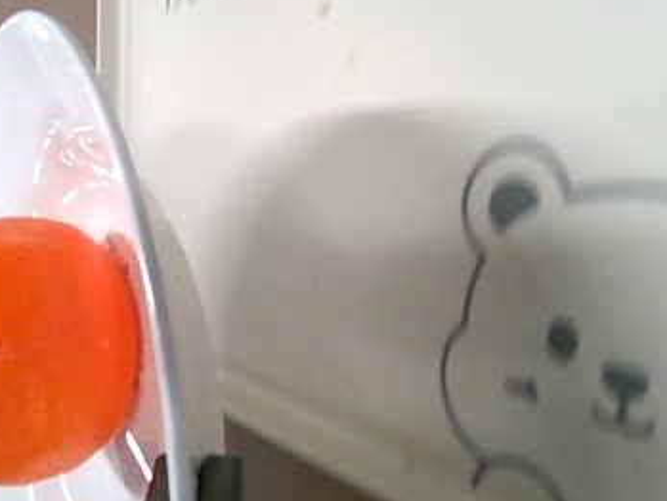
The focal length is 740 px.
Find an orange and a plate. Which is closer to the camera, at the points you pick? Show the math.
Orange: pixel (23, 333), depth: about 17.7 cm
Plate: pixel (44, 153), depth: about 23.2 cm
Compare the depths: 17.7 < 23.2
Closer to the camera: orange
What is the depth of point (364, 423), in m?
0.255
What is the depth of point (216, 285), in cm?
33.4
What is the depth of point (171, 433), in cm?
13.2
